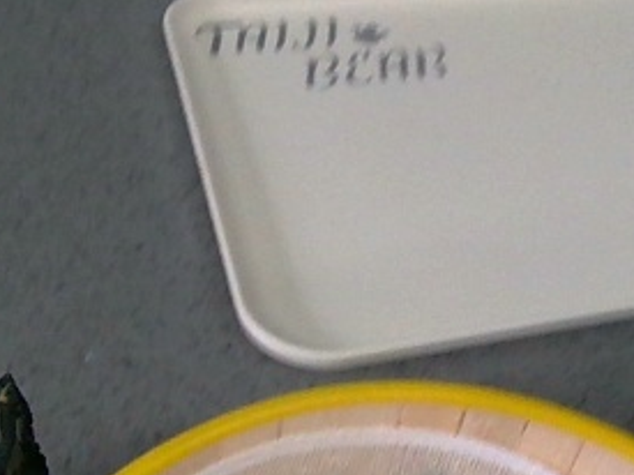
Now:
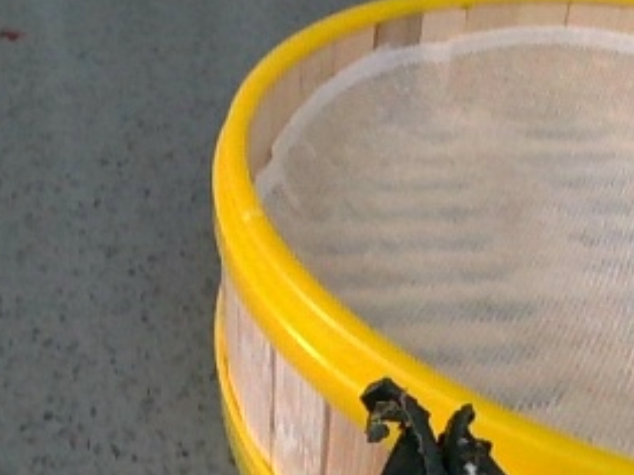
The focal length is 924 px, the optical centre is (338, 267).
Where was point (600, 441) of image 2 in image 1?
out of view
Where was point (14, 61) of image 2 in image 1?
out of view
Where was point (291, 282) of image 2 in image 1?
out of view
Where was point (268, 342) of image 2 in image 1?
out of view
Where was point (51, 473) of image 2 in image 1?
out of view
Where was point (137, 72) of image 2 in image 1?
out of view
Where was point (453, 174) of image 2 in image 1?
out of view
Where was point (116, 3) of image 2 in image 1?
out of view
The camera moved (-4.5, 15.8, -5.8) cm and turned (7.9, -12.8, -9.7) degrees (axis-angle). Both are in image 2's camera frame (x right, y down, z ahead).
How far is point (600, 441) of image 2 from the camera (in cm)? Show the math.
In image 1: out of view, so can't triangulate
Depth by eye ≈ 18.4 cm
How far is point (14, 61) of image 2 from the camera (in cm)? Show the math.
In image 1: out of view, so can't triangulate
Depth by eye ≈ 37.8 cm
